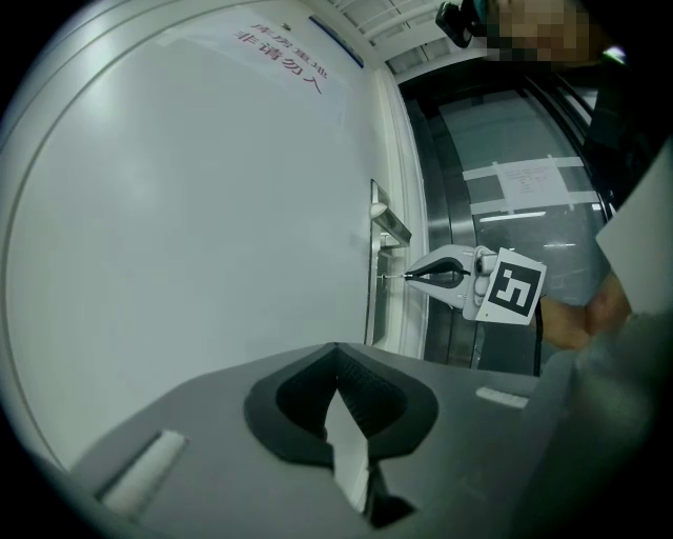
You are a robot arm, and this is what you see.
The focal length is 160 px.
Input: What's the distance to the thin key @ (392, 277) from the camera position?
Output: In camera coordinates, the thin key @ (392, 277) has a depth of 12.2 inches.
Input: From where the camera is, is point (208, 144) the more distant one compared to point (273, 145)? Return a boolean.
Output: false
Input: Camera distance of point (355, 171)?
Output: The depth of point (355, 171) is 10.3 inches.
